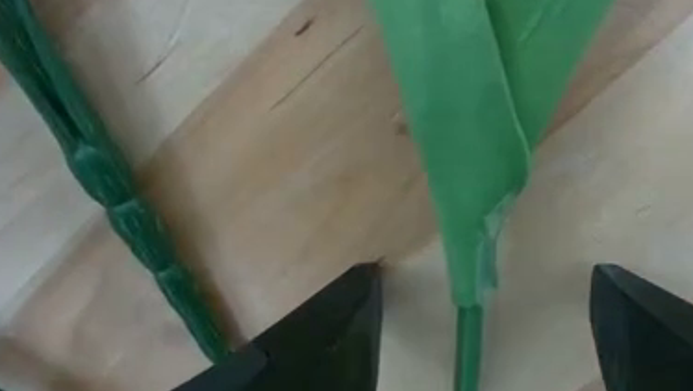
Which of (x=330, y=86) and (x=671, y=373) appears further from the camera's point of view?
(x=330, y=86)

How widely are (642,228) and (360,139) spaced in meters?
0.067

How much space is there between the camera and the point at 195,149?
0.127 meters

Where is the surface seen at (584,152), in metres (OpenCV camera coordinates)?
(0.051, -0.009, 0.123)

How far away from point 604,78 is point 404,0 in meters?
0.047

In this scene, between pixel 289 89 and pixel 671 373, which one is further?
pixel 289 89

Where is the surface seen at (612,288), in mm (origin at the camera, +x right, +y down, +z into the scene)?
(42, 15, 90)

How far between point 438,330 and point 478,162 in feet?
0.158

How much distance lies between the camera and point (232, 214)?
13.1 centimetres

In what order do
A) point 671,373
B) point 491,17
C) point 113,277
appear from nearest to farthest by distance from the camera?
point 671,373 → point 491,17 → point 113,277

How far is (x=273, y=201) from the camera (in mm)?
130

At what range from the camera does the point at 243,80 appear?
0.399 feet

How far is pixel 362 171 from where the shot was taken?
0.417ft

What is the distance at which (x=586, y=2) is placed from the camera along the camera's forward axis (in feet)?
0.328

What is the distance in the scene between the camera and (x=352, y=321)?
8.2 cm

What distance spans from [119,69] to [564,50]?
0.084m

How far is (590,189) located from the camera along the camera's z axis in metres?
0.126

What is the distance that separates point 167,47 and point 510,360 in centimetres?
10.2

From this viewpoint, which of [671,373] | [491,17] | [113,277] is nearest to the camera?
[671,373]

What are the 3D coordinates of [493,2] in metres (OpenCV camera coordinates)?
(0.025, -0.033, 0.101)

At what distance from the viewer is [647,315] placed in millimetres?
78

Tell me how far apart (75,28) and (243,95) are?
0.033 m
